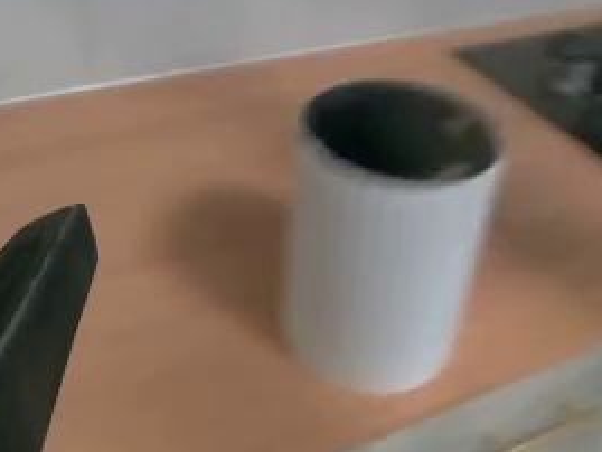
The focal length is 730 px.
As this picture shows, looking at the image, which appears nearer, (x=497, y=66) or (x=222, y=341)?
(x=222, y=341)

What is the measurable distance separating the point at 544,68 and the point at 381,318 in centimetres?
70.0

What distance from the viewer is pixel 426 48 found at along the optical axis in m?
1.083

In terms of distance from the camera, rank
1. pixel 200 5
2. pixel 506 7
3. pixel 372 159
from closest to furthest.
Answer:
pixel 372 159
pixel 200 5
pixel 506 7

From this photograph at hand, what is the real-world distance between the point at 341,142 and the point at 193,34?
477 millimetres

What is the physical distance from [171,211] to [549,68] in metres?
0.642

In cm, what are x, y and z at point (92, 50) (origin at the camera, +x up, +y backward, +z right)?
(20.7, -87.7, -24.8)

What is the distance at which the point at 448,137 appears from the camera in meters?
0.531

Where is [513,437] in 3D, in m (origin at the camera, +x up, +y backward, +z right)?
(-0.196, -0.660, 0.195)

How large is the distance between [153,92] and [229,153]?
0.519ft

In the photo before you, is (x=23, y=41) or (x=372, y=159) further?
(x=23, y=41)

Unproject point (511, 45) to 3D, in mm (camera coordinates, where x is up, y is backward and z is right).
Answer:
(275, -1125, 321)

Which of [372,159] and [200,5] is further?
[200,5]

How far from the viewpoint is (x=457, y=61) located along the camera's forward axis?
1054 mm

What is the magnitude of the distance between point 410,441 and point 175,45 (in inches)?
23.06

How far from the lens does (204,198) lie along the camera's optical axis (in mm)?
744

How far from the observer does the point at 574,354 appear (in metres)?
0.630

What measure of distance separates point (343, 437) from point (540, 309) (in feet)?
0.812

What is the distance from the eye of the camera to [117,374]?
56.1 centimetres

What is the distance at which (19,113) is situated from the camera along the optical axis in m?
0.833

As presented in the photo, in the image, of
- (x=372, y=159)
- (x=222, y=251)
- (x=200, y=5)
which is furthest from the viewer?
(x=200, y=5)

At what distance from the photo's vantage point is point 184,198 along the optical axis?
0.740 metres

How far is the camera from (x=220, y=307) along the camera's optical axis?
626mm
